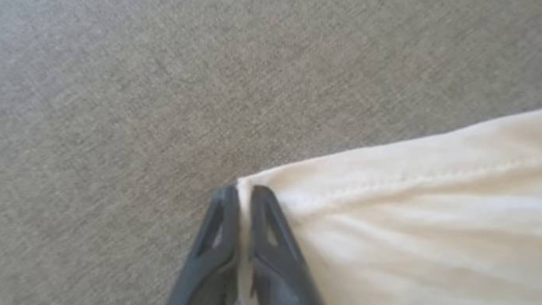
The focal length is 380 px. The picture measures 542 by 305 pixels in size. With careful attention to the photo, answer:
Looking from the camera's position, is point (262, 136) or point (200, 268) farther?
point (262, 136)

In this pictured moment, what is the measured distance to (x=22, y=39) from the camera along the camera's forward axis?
0.11 meters

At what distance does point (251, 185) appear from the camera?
95 millimetres

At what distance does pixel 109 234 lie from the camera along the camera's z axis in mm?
89

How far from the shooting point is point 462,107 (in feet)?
0.33

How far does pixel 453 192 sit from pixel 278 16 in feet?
0.22

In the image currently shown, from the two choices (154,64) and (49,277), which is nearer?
(49,277)

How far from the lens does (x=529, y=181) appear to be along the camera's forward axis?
0.10 m

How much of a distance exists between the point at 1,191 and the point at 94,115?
1.22 inches

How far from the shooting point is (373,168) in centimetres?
9.9

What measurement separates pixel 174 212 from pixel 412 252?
0.194 feet

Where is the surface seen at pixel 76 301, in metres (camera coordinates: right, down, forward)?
(-0.045, 0.035, 0.084)

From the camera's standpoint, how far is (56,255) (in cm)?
8.8

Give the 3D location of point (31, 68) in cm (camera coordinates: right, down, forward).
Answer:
(-7.0, -2.5, 10.7)

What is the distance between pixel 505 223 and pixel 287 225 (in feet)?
0.18

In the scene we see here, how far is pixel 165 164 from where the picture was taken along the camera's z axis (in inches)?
3.76
